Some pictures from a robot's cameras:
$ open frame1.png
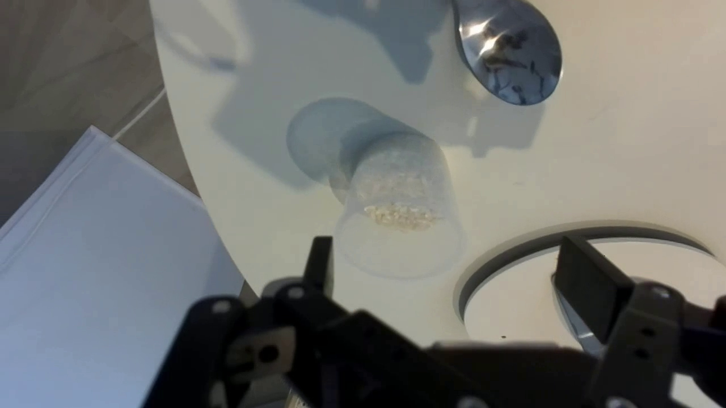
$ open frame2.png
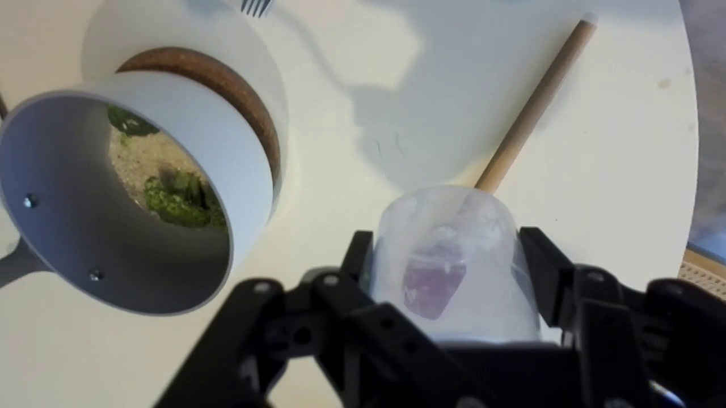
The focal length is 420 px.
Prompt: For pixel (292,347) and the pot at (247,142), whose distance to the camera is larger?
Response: The pot at (247,142)

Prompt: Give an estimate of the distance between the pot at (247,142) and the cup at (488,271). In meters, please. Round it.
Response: ~0.27 m

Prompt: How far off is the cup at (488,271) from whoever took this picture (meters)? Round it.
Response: ~0.13 m

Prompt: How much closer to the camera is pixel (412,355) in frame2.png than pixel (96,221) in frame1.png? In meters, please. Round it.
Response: 1.03 m

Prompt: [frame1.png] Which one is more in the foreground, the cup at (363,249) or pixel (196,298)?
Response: The cup at (363,249)

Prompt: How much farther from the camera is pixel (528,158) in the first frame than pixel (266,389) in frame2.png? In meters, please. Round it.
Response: 0.16 m

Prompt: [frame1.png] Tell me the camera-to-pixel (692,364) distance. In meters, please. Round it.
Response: ~0.11 m

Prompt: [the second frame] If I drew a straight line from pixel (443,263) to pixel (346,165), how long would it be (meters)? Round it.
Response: ~0.29 m

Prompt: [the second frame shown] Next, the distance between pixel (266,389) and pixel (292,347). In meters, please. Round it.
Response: ~0.02 m

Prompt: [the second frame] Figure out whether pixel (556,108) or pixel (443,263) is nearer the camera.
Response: Pixel (443,263)

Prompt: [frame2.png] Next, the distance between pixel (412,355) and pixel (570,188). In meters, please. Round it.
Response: ~0.36 m

